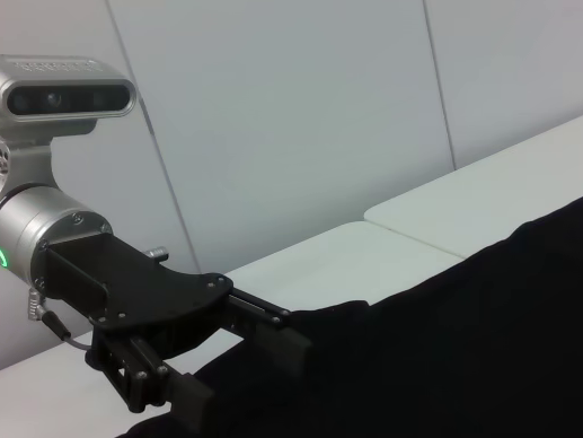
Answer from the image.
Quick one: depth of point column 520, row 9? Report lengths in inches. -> 36.8
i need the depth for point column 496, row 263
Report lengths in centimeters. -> 65.0
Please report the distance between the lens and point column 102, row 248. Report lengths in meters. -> 0.410
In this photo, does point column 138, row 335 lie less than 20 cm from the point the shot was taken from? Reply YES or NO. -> NO
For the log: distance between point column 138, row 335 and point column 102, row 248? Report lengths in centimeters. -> 8.3
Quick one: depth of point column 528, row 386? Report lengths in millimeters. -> 480
